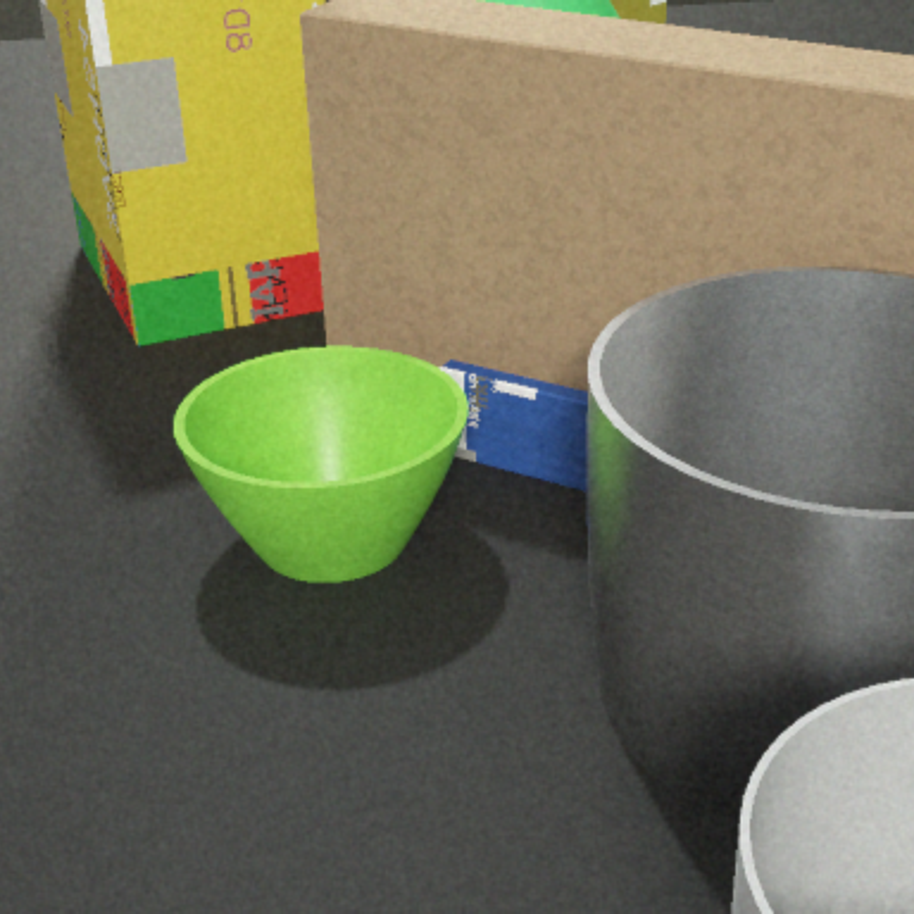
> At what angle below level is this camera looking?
approximately 31°
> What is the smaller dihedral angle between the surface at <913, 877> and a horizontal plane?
approximately 89°
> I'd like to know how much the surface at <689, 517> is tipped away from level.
approximately 90°
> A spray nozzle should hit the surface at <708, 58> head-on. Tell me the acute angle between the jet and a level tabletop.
approximately 88°
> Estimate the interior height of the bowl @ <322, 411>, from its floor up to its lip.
approximately 1.6 in
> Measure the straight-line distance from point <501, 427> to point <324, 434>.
approximately 2.2 in
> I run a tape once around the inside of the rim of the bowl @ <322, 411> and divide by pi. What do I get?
approximately 3.1 in
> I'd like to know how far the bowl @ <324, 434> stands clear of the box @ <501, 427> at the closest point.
approximately 0.8 in
